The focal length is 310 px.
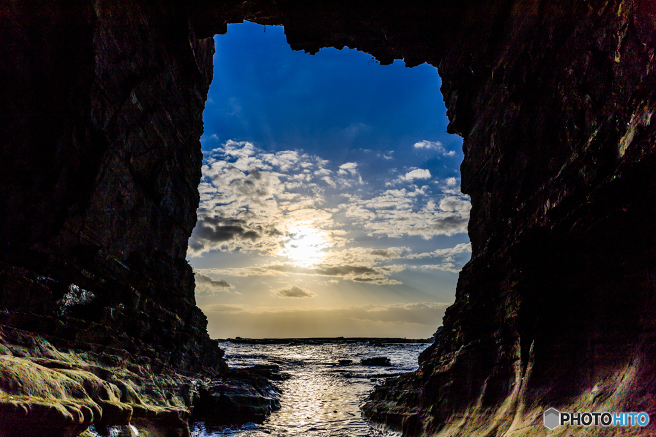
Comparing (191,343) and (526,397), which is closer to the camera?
(526,397)

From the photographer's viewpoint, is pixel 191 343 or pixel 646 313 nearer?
pixel 646 313

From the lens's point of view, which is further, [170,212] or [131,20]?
[170,212]

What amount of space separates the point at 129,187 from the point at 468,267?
17.3 metres

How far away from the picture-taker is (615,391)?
19.9 feet

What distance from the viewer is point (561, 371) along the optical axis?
7602 millimetres

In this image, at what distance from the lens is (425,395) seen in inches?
480

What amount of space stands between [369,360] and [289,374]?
52.0ft

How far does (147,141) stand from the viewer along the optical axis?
16484mm

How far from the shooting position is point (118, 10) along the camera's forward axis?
13.9m

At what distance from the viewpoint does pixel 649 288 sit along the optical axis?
6.07 meters

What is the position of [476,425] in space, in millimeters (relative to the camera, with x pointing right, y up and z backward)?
(4413, -6150, -9070)

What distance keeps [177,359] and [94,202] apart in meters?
8.97

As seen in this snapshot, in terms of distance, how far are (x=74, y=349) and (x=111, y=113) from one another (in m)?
9.66

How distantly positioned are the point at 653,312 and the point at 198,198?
80.3ft

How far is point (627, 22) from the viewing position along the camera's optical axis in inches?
259

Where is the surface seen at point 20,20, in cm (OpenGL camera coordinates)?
(-1155, 745, -1148)

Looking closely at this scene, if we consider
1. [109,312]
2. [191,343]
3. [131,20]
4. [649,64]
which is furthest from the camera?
[191,343]

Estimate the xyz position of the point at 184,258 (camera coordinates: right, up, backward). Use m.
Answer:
(-10.15, -2.80, -21.61)

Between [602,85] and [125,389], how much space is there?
51.6 feet

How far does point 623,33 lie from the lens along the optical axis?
6723 millimetres

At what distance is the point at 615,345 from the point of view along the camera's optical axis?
21.7ft

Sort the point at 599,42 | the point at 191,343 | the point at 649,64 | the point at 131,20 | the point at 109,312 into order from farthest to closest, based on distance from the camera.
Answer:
the point at 191,343, the point at 131,20, the point at 109,312, the point at 599,42, the point at 649,64
